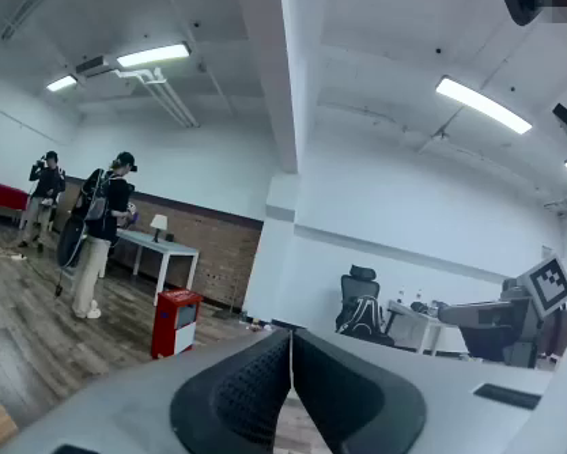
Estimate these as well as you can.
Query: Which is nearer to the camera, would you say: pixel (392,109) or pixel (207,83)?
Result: pixel (392,109)
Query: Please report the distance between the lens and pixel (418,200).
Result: about 2.72 metres
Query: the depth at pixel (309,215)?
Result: about 2.84 metres
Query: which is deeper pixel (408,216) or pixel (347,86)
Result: pixel (408,216)
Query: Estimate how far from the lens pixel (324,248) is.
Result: about 2.86 metres
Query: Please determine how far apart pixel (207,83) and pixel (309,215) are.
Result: about 2.63 metres
